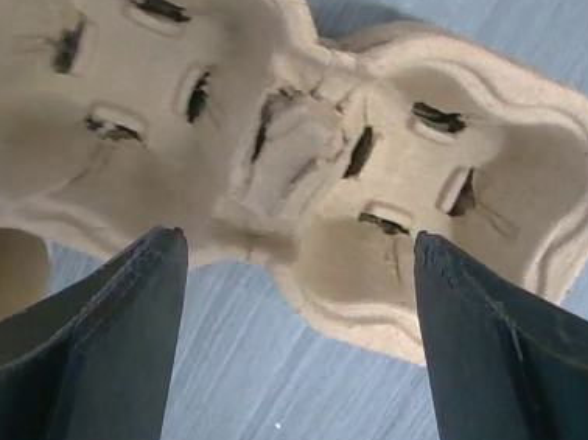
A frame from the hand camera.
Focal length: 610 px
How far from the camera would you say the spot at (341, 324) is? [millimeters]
205 mm
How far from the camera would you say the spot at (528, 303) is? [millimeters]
97 mm
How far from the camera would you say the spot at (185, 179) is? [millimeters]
195 mm
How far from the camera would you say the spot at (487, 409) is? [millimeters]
94 mm
